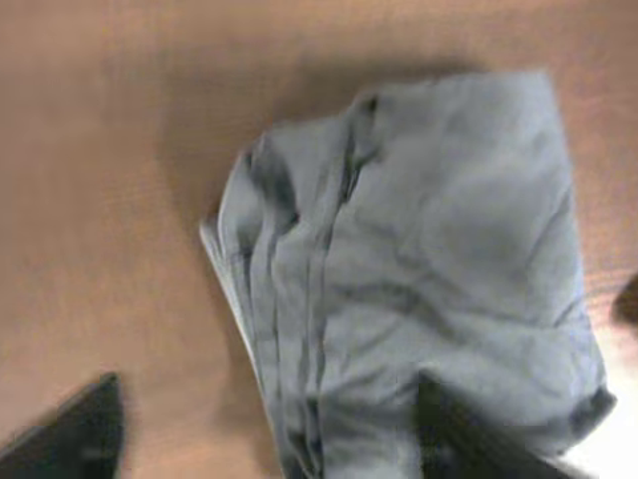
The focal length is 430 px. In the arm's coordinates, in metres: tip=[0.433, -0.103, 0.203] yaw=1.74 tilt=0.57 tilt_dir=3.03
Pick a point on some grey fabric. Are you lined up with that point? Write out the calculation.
Grey fabric: pixel (390, 234)
Where the gripper would land: (215, 313)
Gap right in the picture ≈ 0.123 m
Gap up in the picture ≈ 0.057 m
Picture right, in the arm's axes = (cos(yaw), sin(yaw)) = (cos(1.74), sin(1.74)) = (-0.168, 0.986)
Picture up, in the arm's axes = (-sin(yaw), cos(yaw)) = (-0.986, -0.168)
Move = gap right * picture right + gap up * picture up = 0.123 * (-0.168, 0.986) + 0.057 * (-0.986, -0.168) = (-0.077, 0.112) m
Target = tip + move = (0.433, -0.103) + (-0.077, 0.112) = (0.356, 0.009) m
Length of the move = sqrt((-0.077)^2 + 0.112^2) = 0.136 m
Lined up (within 0.02 m)? 0.136 >= 0.02, so no
